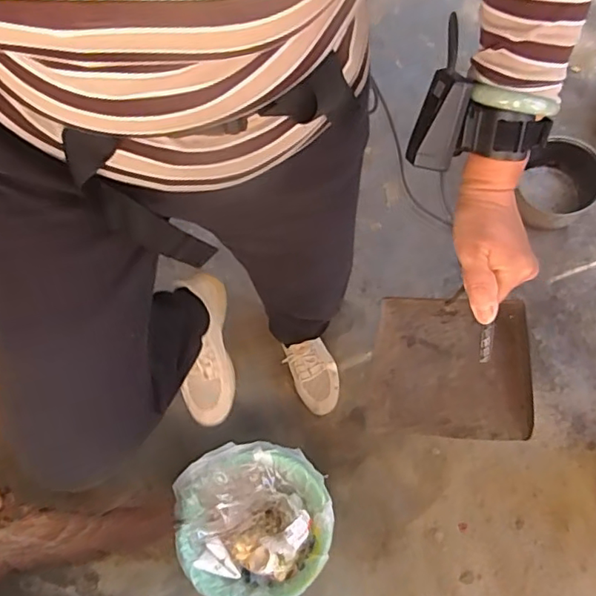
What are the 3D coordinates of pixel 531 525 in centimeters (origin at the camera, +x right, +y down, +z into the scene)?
(49.3, 48.3, 108.6)

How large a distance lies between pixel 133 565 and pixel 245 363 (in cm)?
46.6

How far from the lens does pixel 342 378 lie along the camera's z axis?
4.058 feet

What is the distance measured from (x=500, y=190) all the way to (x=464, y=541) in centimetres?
91.4

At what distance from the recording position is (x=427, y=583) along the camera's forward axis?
107.0cm

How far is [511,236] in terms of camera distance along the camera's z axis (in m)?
0.426

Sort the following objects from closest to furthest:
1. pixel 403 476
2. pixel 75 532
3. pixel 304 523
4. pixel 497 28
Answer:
pixel 497 28
pixel 75 532
pixel 304 523
pixel 403 476

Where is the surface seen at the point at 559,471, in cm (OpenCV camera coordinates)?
(56.7, 37.6, 111.5)

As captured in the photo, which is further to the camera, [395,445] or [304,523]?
[395,445]

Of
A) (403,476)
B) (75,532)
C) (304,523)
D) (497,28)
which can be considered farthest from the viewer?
(403,476)

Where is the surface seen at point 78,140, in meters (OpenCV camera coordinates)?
(-0.147, -0.106, 0.403)

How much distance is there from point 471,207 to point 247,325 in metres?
0.859

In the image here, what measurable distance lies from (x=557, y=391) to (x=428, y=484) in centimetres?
36.4

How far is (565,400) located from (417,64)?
3.394 ft

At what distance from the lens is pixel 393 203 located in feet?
4.444

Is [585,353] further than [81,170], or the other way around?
[585,353]

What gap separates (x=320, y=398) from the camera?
121.3cm

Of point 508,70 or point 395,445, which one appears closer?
point 508,70

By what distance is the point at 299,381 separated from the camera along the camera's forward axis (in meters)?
1.205

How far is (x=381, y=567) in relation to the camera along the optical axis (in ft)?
3.597

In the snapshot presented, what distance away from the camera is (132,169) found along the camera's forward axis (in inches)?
16.89

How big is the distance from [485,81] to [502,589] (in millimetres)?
1037

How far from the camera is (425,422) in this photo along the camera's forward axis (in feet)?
3.037
